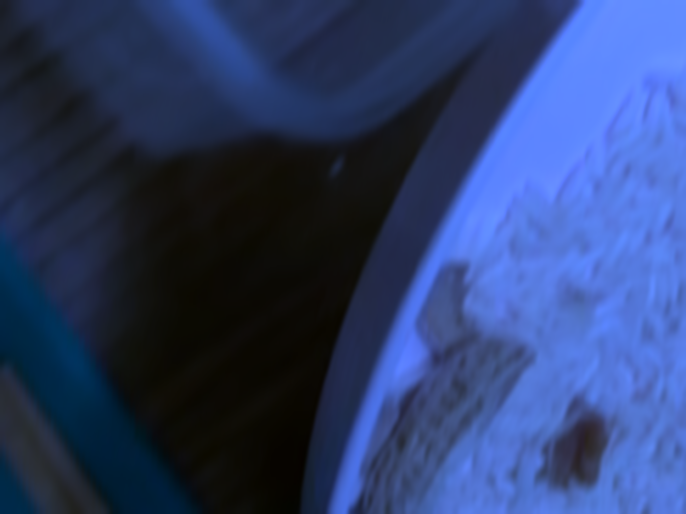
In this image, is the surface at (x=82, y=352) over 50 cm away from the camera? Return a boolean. false
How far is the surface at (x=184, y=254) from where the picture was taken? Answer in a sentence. It's roughly 23.8 cm from the lens.
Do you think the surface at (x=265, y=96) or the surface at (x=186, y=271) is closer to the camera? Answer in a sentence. The closer one is the surface at (x=265, y=96).
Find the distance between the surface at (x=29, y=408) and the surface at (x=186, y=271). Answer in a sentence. That's roughly 5.3 cm.
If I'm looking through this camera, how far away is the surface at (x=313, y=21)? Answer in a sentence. Its depth is about 26.2 cm.
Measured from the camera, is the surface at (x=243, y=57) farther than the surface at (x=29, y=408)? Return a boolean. false
